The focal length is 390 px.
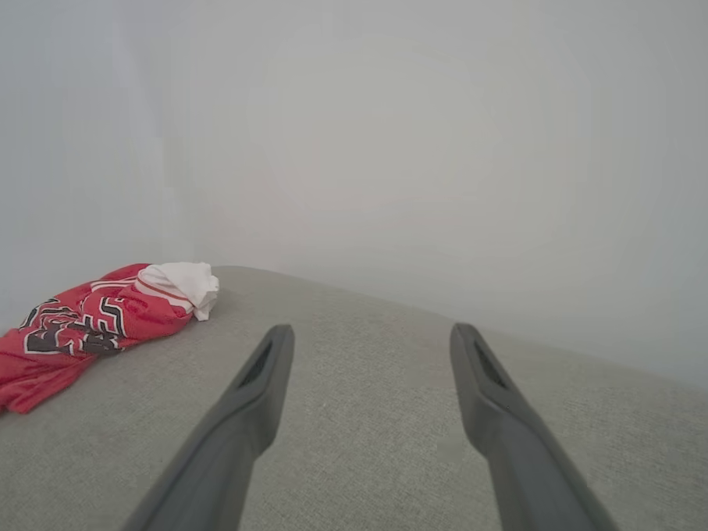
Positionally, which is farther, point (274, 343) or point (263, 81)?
point (263, 81)

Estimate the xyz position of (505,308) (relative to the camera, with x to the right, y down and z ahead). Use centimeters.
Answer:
(21.2, 6.1, 53.8)

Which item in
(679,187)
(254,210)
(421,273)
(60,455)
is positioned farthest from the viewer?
(254,210)

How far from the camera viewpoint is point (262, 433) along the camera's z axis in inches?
3.37

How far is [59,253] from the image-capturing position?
2.833 feet

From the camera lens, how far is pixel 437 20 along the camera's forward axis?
0.449 meters

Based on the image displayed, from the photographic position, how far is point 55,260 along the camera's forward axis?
86.0 cm

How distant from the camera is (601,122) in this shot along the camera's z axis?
1.306 ft

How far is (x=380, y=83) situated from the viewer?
517 mm

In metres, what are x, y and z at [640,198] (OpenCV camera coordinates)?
(0.306, -0.071, 0.404)

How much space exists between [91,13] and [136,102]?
7.69 inches

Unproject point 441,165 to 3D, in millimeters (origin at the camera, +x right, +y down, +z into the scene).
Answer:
(116, -132, 513)

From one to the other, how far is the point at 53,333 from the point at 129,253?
63.8 centimetres

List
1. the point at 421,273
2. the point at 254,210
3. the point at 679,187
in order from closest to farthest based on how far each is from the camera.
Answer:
the point at 679,187 < the point at 421,273 < the point at 254,210

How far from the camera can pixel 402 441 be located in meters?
0.272

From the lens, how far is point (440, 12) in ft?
1.457

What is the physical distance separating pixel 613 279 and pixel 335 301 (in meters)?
0.332

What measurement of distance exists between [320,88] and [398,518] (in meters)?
0.541

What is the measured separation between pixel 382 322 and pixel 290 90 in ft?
1.313

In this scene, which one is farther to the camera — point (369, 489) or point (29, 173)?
point (29, 173)

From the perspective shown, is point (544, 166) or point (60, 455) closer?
point (60, 455)

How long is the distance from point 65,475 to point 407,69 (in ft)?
1.755

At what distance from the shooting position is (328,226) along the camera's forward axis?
66.3cm
